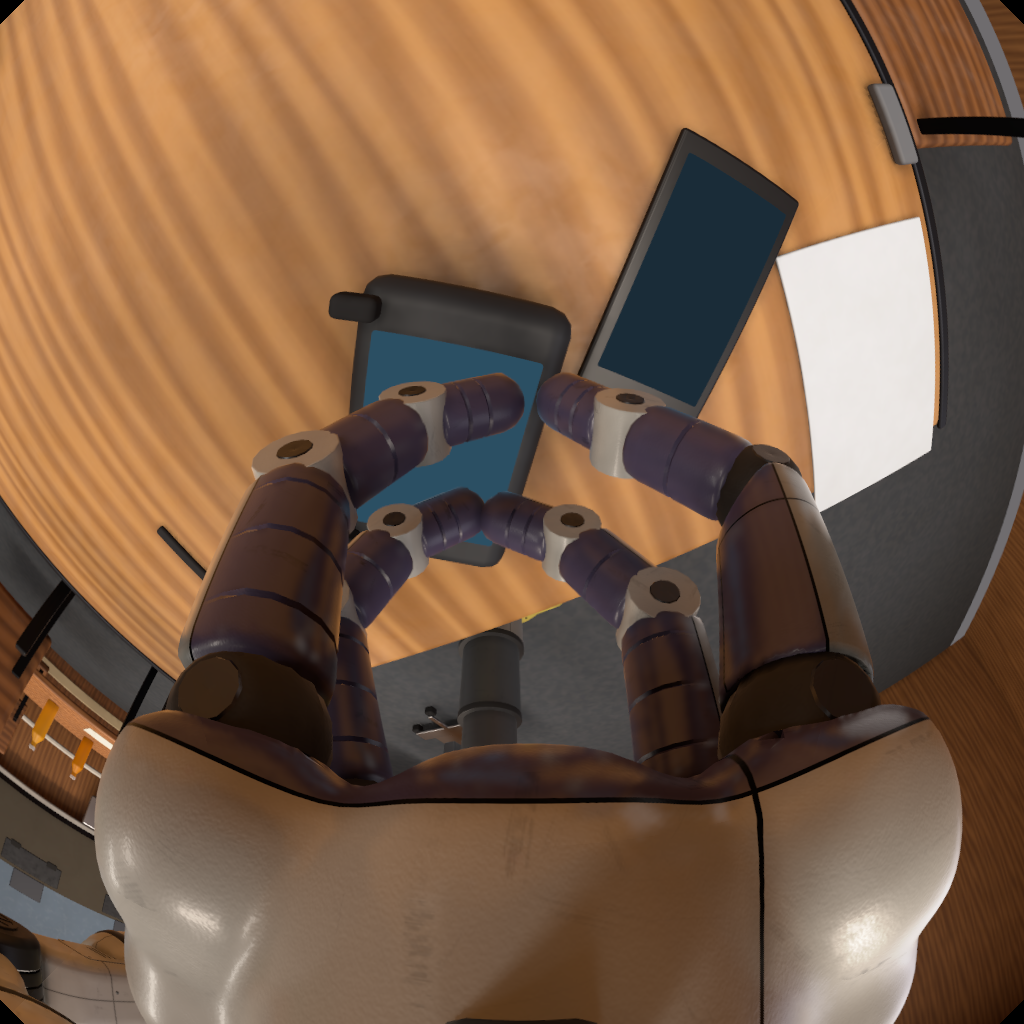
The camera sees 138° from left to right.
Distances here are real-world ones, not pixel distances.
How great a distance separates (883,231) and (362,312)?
0.433 meters

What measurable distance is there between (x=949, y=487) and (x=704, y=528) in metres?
2.058

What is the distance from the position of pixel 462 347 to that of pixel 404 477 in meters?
0.103

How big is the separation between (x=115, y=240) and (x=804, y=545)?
1.657ft

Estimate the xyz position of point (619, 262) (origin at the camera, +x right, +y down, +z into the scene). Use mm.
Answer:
(77, -178, 261)

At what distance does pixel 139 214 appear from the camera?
199 millimetres

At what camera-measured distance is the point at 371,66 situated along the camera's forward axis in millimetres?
166

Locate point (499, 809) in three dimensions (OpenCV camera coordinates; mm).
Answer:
(-1, 27, 33)

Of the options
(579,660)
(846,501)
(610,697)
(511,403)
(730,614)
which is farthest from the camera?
(610,697)

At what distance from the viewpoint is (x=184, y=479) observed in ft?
1.163

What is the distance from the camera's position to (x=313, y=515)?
3.59 inches

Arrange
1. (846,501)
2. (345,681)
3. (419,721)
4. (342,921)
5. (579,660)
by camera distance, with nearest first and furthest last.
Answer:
(342,921) → (345,681) → (846,501) → (579,660) → (419,721)

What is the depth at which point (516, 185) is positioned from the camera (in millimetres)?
229

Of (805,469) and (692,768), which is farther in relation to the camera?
(805,469)

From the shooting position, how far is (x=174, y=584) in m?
0.446

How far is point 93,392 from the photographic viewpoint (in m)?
0.286

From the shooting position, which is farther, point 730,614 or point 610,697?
point 610,697

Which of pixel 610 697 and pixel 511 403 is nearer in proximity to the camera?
pixel 511 403

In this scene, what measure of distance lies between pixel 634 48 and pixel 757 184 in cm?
13.5

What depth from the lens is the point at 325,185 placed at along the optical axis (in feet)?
0.720

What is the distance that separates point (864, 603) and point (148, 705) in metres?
5.057

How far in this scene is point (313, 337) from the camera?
287 mm

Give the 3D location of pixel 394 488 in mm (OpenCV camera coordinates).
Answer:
(-86, -17, 303)
